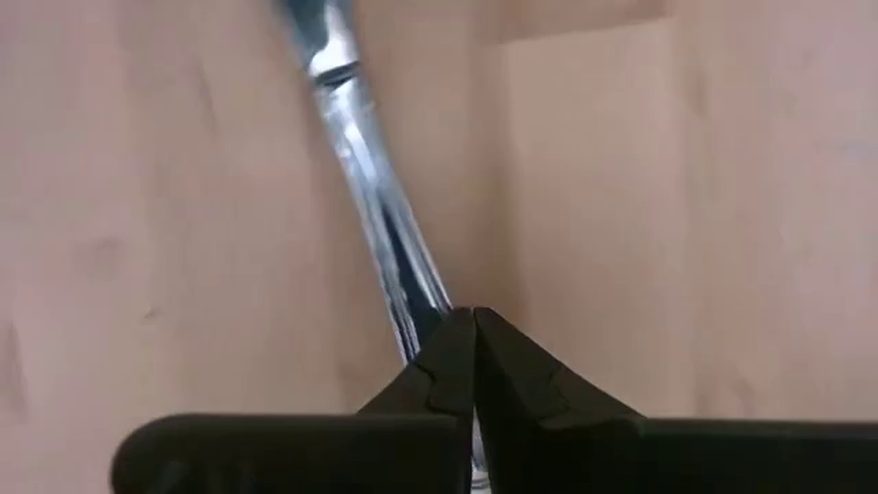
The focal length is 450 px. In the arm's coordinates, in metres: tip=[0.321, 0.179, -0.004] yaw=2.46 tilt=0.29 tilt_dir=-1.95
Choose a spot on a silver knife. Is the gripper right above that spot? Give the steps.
Silver knife: pixel (406, 302)
Spot straight below the gripper: (478, 319)
Offset right in the image ≈ -0.019 m
Offset up in the image ≈ 0.005 m
Image right, in the arm's axes = (cos(yaw), sin(yaw)) = (cos(2.46), sin(2.46)) = (-0.777, 0.630)
Image up, in the arm's axes = (-sin(yaw), cos(yaw)) = (-0.630, -0.777)
Move = offset right · image right + offset up · image up = -0.019 · (-0.777, 0.630) + 0.005 · (-0.630, -0.777) = (0.012, -0.016) m
Target = tip + move = (0.321, 0.179) + (0.012, -0.016) = (0.333, 0.163) m
Distance to move = √(0.012² + (-0.016)²) = 0.02000 m
Lined up (within 0.02 m)? 0.02000 ≥ 0.02, so no
